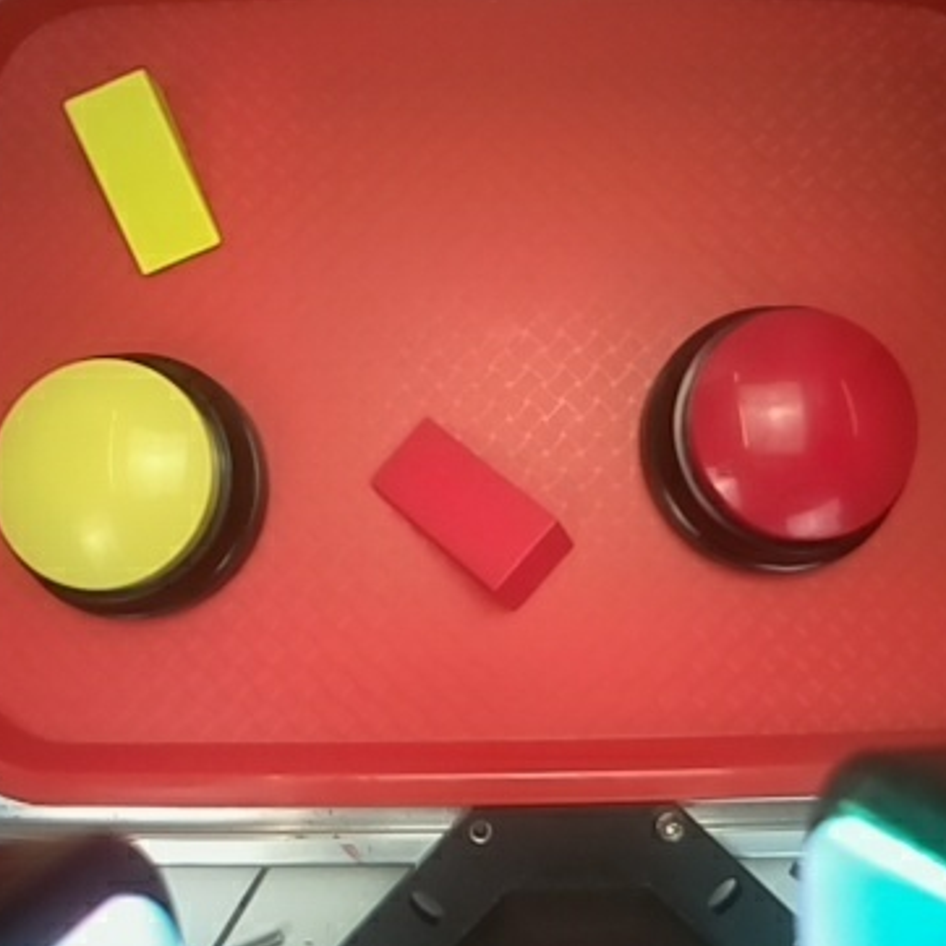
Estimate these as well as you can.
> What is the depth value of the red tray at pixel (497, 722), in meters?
Roughly 0.283 meters.
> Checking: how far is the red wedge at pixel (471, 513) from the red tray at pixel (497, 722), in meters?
Roughly 0.069 meters.
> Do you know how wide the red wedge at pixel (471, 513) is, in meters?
Roughly 0.031 meters.
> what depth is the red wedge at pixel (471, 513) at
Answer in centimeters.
Roughly 27.0 centimeters.
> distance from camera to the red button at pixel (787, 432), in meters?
Roughly 0.255 meters.
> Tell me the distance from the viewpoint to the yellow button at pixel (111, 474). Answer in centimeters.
Roughly 24.8 centimeters.
